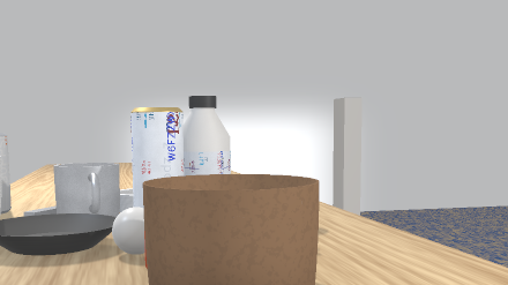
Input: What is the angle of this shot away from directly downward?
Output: 89 degrees
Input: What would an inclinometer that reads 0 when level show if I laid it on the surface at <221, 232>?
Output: 89 degrees
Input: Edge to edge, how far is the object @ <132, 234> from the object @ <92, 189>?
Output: 14.4 cm
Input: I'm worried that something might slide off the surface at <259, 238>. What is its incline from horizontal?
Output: 89 degrees
